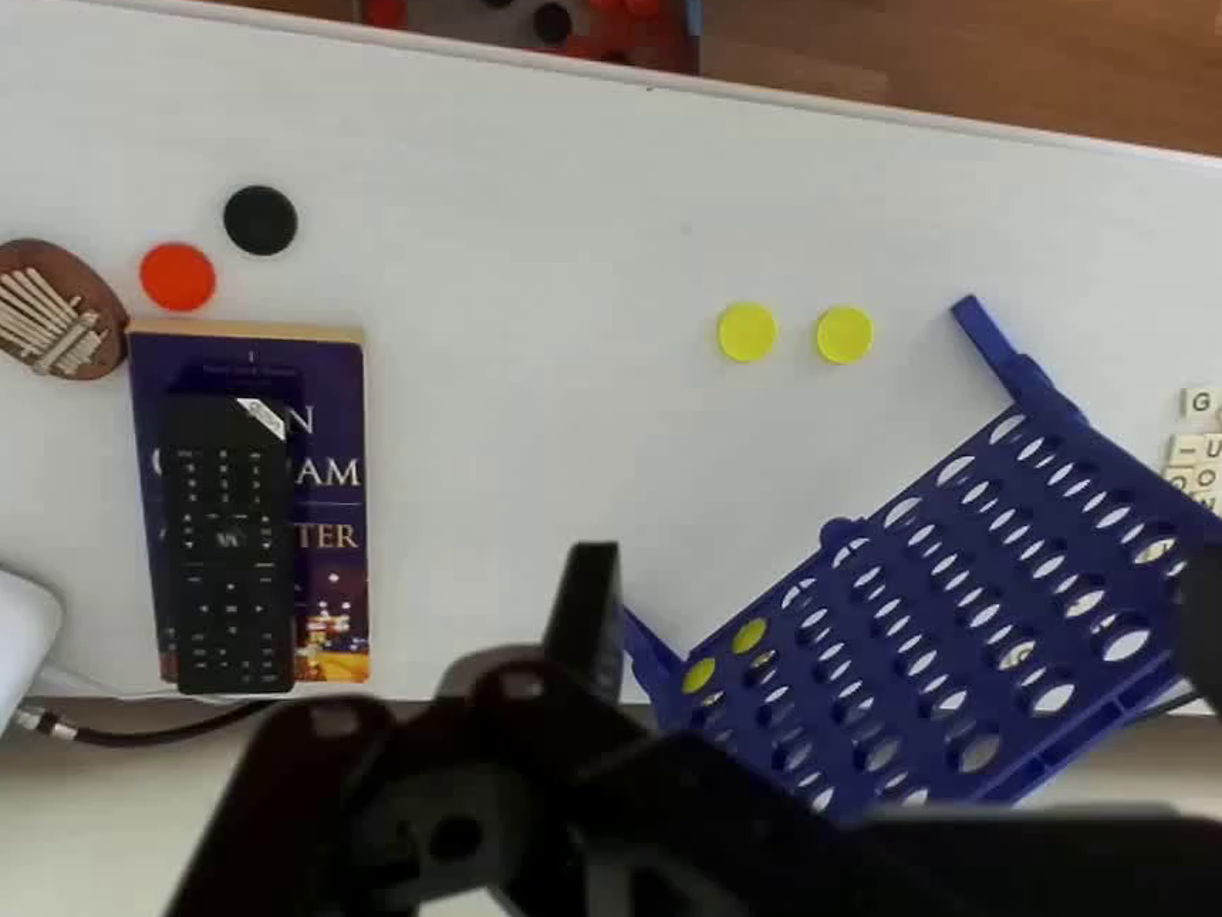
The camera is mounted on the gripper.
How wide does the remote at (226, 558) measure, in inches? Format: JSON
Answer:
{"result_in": 2.5}
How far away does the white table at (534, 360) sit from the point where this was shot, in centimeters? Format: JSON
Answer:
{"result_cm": 55.0}
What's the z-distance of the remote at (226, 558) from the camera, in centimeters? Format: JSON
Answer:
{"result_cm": 53.4}
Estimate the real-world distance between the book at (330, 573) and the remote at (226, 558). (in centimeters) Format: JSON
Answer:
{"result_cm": 5.5}
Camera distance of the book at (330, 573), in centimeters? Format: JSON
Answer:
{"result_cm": 56.9}
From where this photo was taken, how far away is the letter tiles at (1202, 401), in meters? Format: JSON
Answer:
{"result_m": 0.617}
